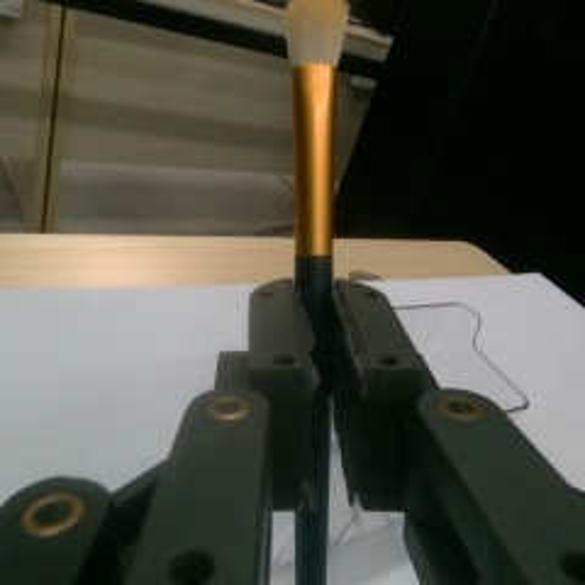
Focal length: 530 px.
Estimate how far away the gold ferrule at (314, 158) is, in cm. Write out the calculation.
True size ≈ 3.2 cm
Opposite edges: (314, 64), (314, 254)
Size in pixels = 254 − 64 = 190 px
Distance = focal length × true size / size in pixels = 530 × 3.2 / 190 = 8.9 cm
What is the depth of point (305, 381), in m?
0.076
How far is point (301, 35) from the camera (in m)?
0.087
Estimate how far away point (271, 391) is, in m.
0.075
